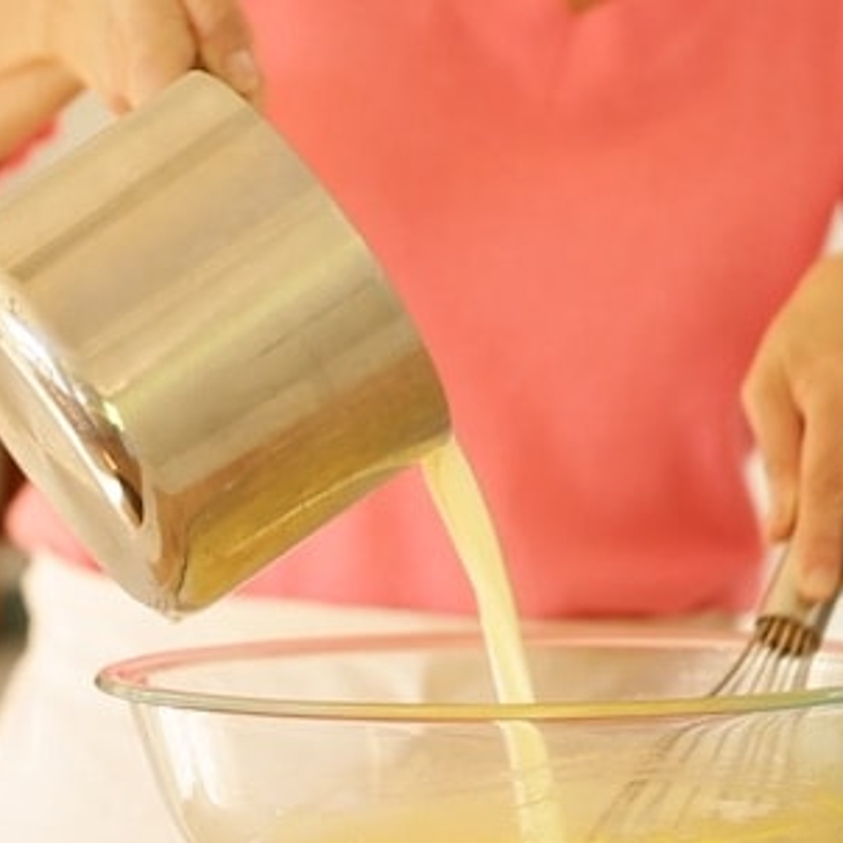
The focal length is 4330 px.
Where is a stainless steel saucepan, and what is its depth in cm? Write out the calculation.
Location: (185, 347)
Opposite edges: (51, 168), (319, 526)
Span in the image = √((319 - 51)² + (526 - 168)²) = 447 px
Actual span ≈ 14.1 cm
Depth = focal length × actual span / span in the image = 4330 × 14.1 / 447 = 136.6 cm
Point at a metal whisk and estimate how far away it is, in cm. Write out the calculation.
Location: (729, 741)
Opposite edges: (621, 838), (833, 595)
Span in the image = √((833 - 621)² + (838 - 595)²) = 322 px
Actual span ≈ 10.2 cm
Depth = focal length × actual span / span in the image = 4330 × 10.2 / 322 = 137.2 cm
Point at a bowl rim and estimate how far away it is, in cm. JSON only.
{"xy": [489, 710], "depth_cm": 133.4}
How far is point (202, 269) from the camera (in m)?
1.37
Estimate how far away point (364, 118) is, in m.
1.77
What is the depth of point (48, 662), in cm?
184.3
